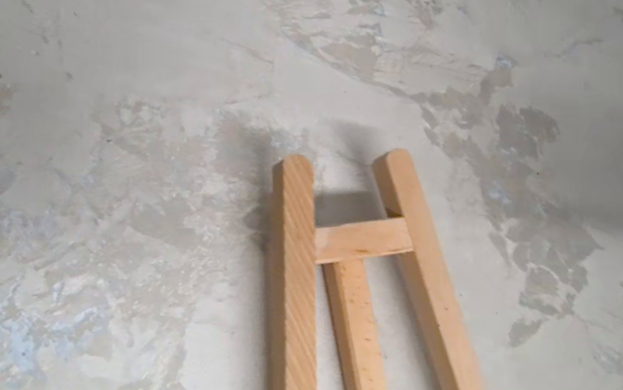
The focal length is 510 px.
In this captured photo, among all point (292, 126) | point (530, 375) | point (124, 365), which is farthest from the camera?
point (530, 375)

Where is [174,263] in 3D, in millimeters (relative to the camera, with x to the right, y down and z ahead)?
(-74, 35, 267)

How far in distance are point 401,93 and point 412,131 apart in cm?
2.5

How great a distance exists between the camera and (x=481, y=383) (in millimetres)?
313

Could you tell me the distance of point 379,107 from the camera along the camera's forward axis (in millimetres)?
365

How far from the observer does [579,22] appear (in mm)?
494

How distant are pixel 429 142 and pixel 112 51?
8.47 inches

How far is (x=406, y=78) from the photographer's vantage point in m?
0.385

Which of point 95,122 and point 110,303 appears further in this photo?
point 95,122

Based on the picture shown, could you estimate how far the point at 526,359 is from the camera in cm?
36.8

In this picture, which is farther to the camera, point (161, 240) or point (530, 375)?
point (530, 375)

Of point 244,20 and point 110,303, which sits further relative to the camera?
point 244,20

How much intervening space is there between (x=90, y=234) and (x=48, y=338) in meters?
0.054

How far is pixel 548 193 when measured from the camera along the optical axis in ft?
1.378

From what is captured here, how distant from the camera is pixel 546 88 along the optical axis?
0.451 meters

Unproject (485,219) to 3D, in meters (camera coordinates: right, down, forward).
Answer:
(0.111, 0.017, 0.384)

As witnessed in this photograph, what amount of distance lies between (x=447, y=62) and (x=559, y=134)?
10.5 cm

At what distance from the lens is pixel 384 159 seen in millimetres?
315

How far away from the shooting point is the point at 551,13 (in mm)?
479

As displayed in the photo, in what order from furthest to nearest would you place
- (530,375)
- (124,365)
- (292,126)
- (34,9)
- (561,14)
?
(561,14), (530,375), (292,126), (34,9), (124,365)

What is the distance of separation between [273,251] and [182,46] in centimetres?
12.8

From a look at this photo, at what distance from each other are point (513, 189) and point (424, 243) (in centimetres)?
12.0

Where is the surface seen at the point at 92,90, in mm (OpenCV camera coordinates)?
(-121, -55, 270)
